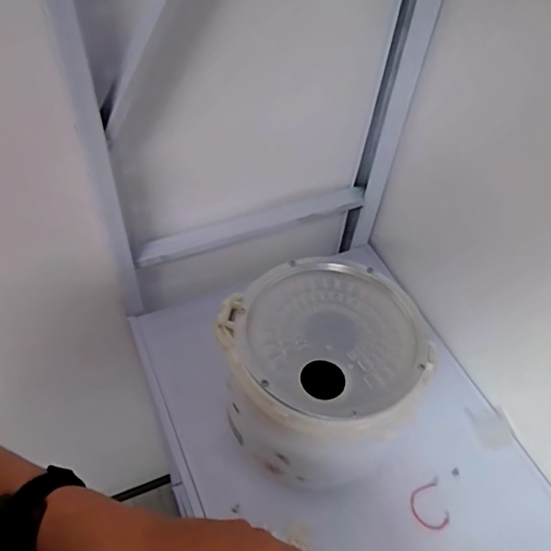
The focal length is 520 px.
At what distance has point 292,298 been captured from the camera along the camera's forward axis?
55.0 centimetres

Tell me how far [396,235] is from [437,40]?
287 mm

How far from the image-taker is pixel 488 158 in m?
0.687

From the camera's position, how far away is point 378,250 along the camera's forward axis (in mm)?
846

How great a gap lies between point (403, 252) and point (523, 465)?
33.5cm

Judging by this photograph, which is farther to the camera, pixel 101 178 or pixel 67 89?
pixel 101 178

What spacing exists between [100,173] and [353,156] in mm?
362

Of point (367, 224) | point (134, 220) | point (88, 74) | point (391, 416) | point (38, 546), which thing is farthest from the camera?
point (367, 224)

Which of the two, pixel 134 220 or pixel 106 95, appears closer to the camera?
pixel 106 95

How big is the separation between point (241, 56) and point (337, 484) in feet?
1.611

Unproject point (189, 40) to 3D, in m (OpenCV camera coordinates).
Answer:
(-0.085, -0.231, 0.516)

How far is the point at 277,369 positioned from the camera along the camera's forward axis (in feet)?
1.613

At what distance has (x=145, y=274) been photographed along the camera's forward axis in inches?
29.88

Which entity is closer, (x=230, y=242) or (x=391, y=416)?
(x=391, y=416)

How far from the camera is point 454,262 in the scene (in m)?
0.773

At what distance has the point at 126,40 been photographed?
0.493 meters

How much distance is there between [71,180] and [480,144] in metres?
0.512

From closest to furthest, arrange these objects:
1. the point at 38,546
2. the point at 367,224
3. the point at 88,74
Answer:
the point at 38,546 < the point at 88,74 < the point at 367,224

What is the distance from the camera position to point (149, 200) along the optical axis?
2.253 feet

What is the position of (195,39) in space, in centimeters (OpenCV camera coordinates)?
(-7.9, -23.4, 52.0)

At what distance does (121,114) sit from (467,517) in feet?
1.916

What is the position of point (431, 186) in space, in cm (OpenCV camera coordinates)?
(21.6, -12.4, 74.2)

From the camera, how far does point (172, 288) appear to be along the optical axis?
2.725 ft
